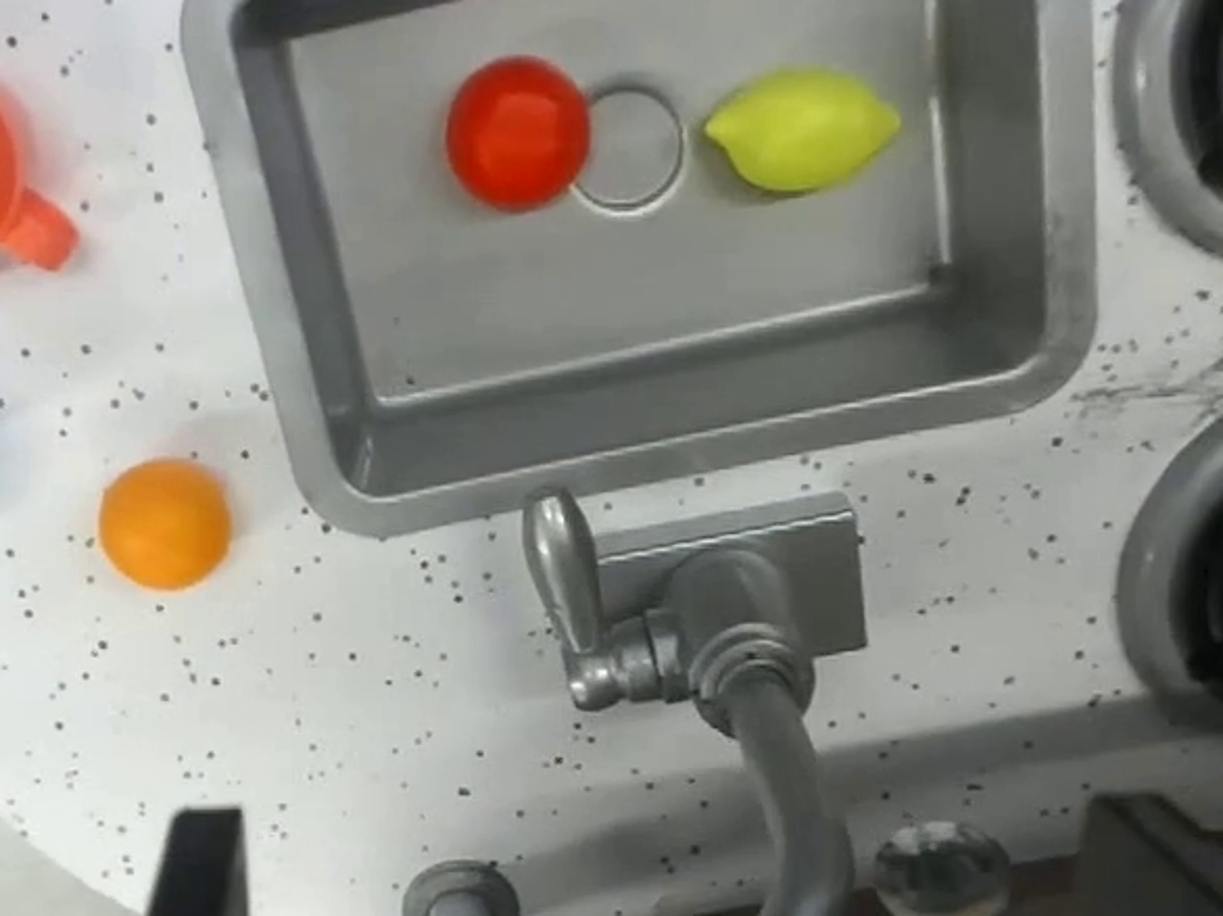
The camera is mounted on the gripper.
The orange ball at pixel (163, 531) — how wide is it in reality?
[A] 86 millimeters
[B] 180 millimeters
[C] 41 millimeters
[C] 41 millimeters
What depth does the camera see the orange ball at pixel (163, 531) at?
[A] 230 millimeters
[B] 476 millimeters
[B] 476 millimeters
